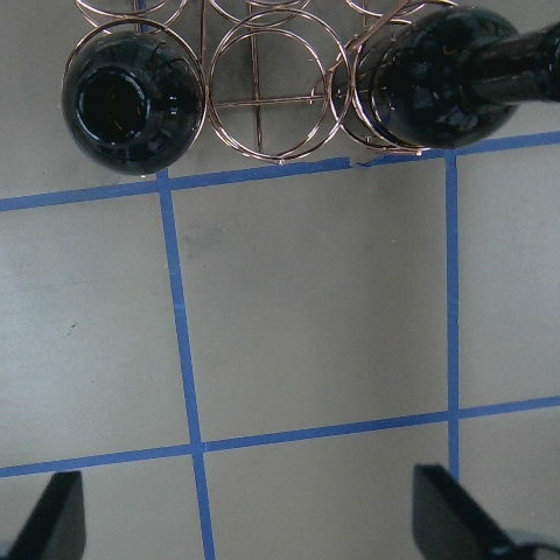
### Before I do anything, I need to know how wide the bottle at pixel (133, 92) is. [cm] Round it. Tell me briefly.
Measured across, the bottle at pixel (133, 92) comes to 7 cm.

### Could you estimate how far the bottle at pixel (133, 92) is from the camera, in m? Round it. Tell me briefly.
The depth of the bottle at pixel (133, 92) is 0.18 m.

